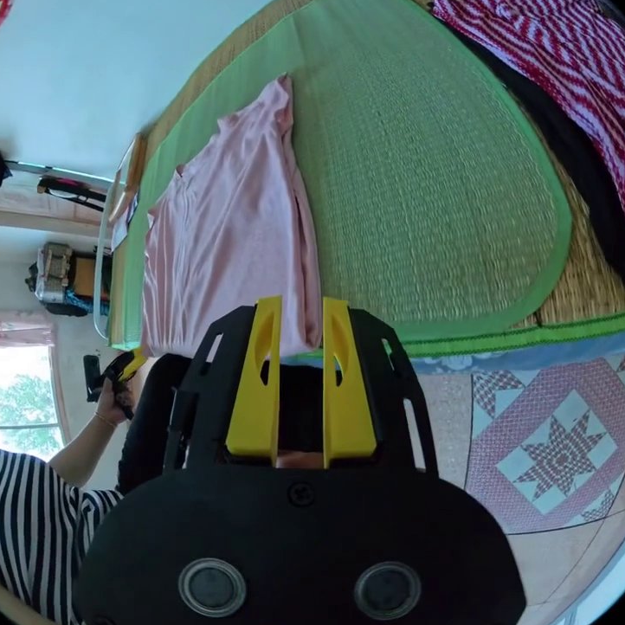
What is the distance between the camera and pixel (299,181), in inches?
About 14.4 in from the camera.

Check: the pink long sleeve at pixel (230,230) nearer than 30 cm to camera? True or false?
false

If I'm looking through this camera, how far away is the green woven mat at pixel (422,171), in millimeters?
Maybe 257 mm.

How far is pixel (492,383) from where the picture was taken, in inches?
Roughly 29.9 in.

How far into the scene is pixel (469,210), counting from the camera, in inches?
8.9 in.

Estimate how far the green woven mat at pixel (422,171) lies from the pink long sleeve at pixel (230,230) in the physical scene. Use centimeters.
Looks like 37.0 cm.

